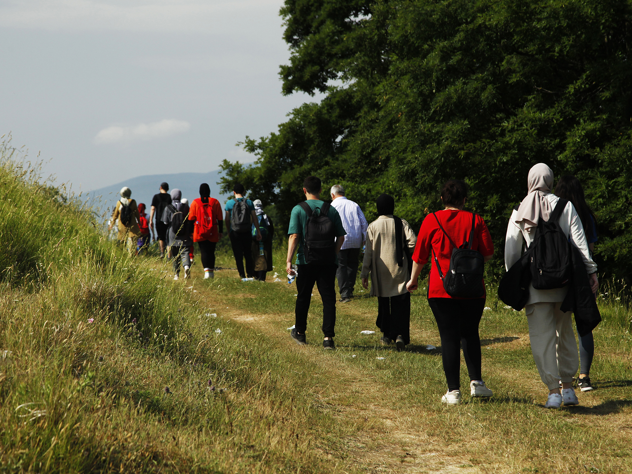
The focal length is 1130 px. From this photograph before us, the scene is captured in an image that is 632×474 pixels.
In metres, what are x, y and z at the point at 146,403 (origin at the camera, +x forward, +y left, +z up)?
(7.72, 1.16, -1.14)

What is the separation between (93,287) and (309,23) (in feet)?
139

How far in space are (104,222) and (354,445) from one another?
10219 millimetres

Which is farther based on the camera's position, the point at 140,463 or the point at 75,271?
the point at 75,271

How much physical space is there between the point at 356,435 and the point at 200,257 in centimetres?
3518

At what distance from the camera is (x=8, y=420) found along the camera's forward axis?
232 inches

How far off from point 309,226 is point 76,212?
4.82 m

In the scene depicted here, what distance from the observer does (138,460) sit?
6.19 m

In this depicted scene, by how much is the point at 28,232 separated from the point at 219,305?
26.9 feet

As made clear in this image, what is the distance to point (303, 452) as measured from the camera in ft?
24.6

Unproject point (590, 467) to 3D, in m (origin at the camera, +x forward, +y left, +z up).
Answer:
(7.22, -1.76, -1.48)

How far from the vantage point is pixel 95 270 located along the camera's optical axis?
12628 millimetres

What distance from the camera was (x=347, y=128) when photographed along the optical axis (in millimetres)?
49373

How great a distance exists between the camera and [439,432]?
28.6 ft

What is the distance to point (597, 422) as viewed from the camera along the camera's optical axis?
920cm

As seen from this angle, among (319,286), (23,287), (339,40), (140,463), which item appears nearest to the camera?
(140,463)

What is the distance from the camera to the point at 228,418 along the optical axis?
8.11m

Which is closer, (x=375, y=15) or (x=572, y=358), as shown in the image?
(x=572, y=358)

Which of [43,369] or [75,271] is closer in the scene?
[43,369]

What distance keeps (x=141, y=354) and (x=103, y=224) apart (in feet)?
26.5

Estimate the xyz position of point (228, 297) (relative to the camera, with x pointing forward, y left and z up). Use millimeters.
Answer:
(23252, 1805, -1244)

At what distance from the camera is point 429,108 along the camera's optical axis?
25.9 m

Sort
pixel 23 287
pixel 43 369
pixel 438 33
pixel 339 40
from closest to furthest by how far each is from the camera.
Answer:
1. pixel 43 369
2. pixel 23 287
3. pixel 438 33
4. pixel 339 40
